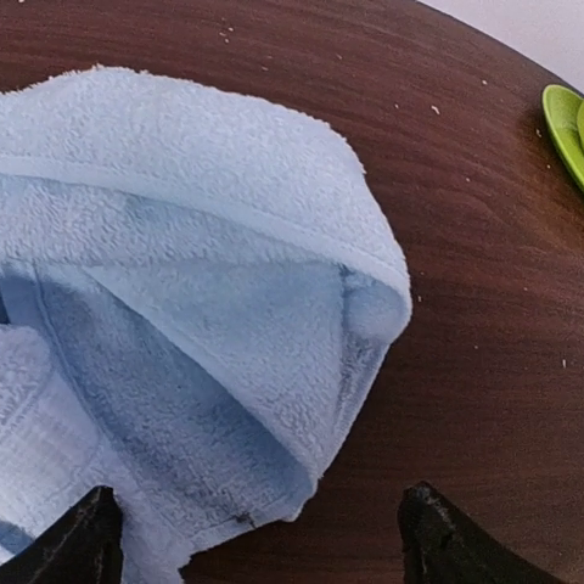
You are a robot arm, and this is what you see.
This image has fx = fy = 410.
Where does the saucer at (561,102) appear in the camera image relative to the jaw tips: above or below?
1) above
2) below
1) above

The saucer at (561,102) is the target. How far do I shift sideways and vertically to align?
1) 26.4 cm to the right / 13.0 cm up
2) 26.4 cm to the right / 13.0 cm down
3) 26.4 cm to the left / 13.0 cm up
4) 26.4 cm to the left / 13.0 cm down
1) 26.4 cm to the right / 13.0 cm up

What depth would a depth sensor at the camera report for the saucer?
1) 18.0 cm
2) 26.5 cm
2) 26.5 cm

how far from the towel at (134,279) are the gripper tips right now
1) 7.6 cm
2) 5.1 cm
1) 7.6 cm

